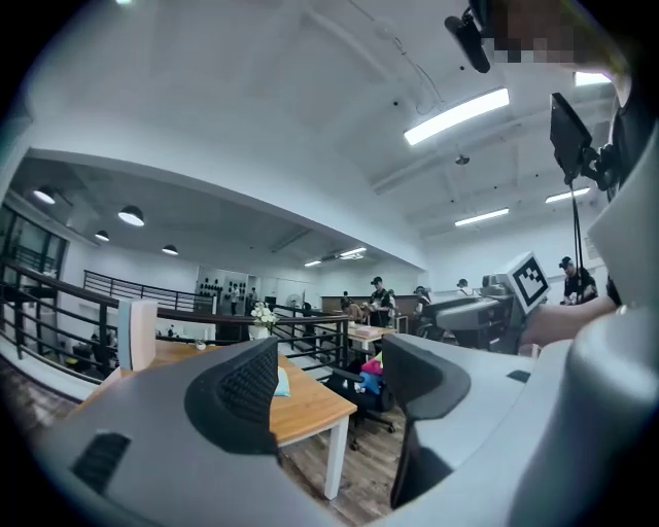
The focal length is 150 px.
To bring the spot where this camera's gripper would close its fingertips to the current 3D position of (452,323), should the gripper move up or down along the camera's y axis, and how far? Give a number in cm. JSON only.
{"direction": "down", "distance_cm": 3.1}

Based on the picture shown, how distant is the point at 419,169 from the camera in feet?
7.529

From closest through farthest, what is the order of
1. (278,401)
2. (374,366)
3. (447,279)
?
(278,401), (374,366), (447,279)

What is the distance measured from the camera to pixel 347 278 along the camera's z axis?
20.838 ft

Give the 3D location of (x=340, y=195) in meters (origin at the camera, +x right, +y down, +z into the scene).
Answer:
(0.144, -1.067, 2.329)

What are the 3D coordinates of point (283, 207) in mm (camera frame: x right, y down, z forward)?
(-524, -613, 1627)

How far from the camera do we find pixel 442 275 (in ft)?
13.548

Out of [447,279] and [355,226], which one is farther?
[447,279]

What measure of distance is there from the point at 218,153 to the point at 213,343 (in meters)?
1.809

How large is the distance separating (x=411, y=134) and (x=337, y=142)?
1.376 metres

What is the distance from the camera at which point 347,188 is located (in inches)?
97.88

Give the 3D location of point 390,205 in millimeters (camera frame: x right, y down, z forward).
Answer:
(1402, -1353, 3408)

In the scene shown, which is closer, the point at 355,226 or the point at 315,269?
the point at 355,226

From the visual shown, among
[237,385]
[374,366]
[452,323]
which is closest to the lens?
[237,385]

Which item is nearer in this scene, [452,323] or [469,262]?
[452,323]

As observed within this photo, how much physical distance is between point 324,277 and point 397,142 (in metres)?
5.331

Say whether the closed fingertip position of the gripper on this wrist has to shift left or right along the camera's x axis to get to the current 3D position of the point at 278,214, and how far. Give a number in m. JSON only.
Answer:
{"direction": "left", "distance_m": 0.624}

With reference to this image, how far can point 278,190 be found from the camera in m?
1.614

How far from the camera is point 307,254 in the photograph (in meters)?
6.534

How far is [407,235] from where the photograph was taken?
376.4 cm

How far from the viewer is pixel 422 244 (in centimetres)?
455.4

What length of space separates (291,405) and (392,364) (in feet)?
2.283

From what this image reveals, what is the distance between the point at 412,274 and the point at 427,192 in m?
2.787

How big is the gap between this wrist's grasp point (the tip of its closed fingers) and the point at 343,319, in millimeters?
2026

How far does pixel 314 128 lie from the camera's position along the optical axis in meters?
1.973

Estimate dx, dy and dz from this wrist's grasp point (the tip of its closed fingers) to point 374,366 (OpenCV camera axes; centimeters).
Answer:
(35.5, 82.6, 103.2)

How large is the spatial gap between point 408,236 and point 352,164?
7.547 feet
